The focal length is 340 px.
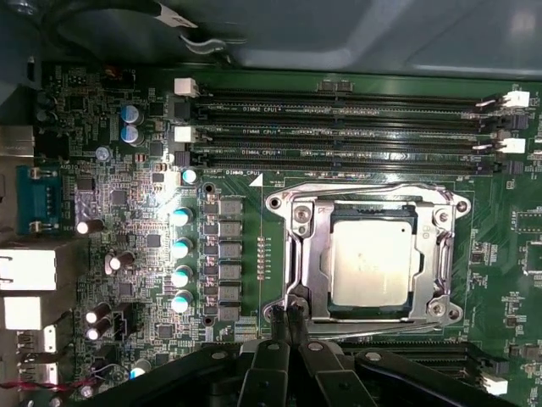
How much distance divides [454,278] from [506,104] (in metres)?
0.09

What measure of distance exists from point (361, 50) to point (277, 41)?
0.04 meters

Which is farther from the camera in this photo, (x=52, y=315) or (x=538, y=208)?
(x=538, y=208)

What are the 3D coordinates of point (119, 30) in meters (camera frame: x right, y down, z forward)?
(-0.055, -0.066, 0.123)

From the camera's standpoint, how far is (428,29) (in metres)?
0.12

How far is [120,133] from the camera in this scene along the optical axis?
15.2 centimetres

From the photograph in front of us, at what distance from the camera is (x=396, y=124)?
164 millimetres

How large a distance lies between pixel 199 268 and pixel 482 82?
16.7 cm

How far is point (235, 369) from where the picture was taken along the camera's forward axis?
3.98 inches

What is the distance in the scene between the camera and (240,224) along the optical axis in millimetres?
160

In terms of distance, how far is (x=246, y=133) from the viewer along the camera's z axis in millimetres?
162

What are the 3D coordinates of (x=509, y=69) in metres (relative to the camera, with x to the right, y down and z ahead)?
(0.114, -0.066, 0.157)

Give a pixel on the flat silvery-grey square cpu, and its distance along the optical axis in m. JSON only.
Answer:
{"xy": [372, 258], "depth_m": 0.162}

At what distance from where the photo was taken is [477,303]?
176 mm

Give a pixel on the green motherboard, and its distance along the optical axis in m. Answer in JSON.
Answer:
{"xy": [102, 204], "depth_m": 0.163}

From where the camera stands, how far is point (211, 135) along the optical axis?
15.8cm

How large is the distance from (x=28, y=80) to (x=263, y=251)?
0.385ft

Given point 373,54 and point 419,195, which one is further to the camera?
point 419,195

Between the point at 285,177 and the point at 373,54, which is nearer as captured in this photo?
the point at 373,54
